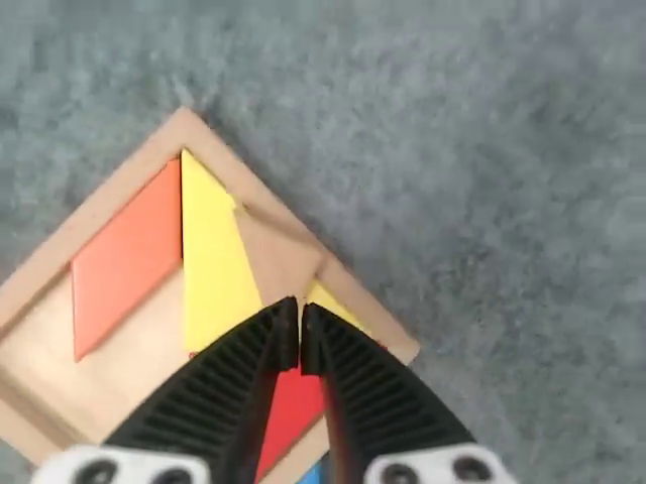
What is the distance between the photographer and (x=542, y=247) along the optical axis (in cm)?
19.2

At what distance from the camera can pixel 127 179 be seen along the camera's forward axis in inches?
6.26

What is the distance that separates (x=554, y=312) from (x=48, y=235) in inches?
7.94

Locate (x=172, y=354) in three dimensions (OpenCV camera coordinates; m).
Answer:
(-0.060, 0.042, 0.170)

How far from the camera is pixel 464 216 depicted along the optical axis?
18.7 cm

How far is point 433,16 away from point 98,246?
0.499 ft

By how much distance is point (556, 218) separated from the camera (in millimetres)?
192

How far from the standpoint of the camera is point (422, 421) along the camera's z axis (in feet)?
0.283

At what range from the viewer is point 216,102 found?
0.171 meters

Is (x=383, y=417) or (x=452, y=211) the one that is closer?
(x=383, y=417)

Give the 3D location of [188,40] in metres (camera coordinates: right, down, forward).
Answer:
(-0.053, -0.074, 0.168)

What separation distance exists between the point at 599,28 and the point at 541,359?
0.461 ft

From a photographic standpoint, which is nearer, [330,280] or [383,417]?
[383,417]

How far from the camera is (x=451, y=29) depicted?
18.0 cm

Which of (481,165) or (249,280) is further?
(481,165)

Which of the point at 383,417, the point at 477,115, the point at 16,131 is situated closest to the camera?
the point at 383,417

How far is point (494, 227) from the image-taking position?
189mm

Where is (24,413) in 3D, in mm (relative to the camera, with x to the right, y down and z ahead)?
(-108, 60, 159)

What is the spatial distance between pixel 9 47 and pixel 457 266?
18.6 centimetres

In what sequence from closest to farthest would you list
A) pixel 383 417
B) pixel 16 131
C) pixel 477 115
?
pixel 383 417, pixel 16 131, pixel 477 115

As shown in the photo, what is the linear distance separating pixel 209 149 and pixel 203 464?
11.3 centimetres

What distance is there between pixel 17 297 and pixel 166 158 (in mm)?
70

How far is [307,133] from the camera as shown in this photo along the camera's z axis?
176 millimetres
